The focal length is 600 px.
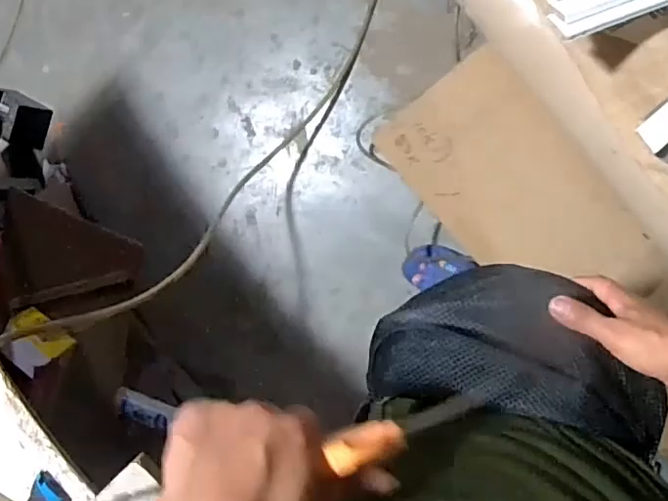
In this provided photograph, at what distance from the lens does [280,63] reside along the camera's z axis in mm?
1328

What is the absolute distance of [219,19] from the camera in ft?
4.504

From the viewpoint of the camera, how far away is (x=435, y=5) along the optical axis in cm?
120.0

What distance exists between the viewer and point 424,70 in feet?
4.094

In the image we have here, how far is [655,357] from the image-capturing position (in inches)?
14.98

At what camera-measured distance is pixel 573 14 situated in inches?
27.92

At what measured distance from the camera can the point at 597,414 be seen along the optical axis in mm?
387

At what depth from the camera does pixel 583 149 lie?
1.026 m

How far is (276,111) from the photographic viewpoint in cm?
132.3
